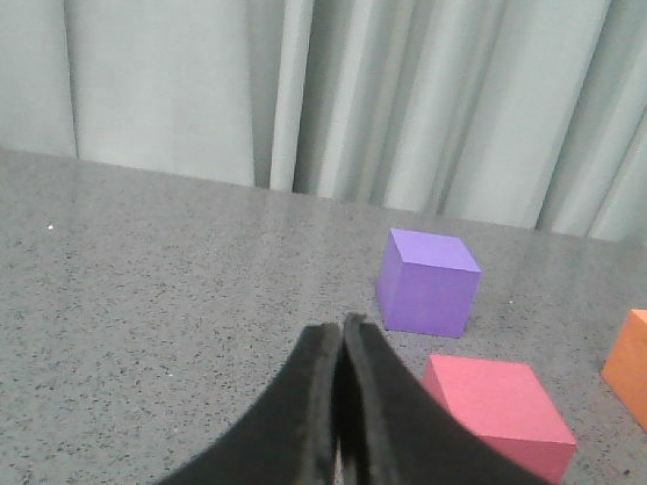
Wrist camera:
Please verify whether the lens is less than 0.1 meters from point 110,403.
Nope.
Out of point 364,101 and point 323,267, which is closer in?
Point 323,267.
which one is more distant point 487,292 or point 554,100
Point 554,100.
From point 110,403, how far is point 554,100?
Around 0.550 meters.
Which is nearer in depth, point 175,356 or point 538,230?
Point 175,356.
